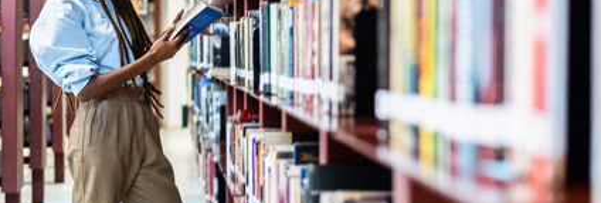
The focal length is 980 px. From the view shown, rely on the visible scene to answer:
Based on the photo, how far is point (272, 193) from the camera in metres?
2.42

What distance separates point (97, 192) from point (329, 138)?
4.61 ft

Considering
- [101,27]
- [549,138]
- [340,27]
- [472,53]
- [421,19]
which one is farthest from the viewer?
[101,27]

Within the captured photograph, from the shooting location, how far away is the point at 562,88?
77 cm

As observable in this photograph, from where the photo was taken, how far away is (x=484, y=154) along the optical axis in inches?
34.9

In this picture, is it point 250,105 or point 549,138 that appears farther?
point 250,105

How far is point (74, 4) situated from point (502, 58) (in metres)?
2.32

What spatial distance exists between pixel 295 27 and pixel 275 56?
0.36 metres

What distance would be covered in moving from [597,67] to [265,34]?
211 centimetres

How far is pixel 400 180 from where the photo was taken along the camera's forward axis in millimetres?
1269

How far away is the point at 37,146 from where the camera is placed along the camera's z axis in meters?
8.05

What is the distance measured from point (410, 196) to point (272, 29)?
146 centimetres

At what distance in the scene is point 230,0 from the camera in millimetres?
5675

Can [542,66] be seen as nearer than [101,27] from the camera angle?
Yes

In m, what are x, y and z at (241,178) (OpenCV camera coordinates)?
(-0.21, 0.28, 3.68)

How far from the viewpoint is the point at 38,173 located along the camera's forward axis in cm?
827

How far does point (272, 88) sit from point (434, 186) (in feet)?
5.87

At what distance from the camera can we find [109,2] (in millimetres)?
3205

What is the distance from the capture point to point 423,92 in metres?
1.11

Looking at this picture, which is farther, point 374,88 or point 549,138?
point 374,88

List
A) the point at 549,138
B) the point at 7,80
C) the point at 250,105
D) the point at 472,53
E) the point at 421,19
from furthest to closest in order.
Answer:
the point at 7,80 > the point at 250,105 > the point at 421,19 > the point at 472,53 > the point at 549,138

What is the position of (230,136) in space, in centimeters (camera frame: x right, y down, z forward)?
(-30, 15, 434)

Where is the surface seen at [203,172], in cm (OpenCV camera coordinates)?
(-71, 52, 740)
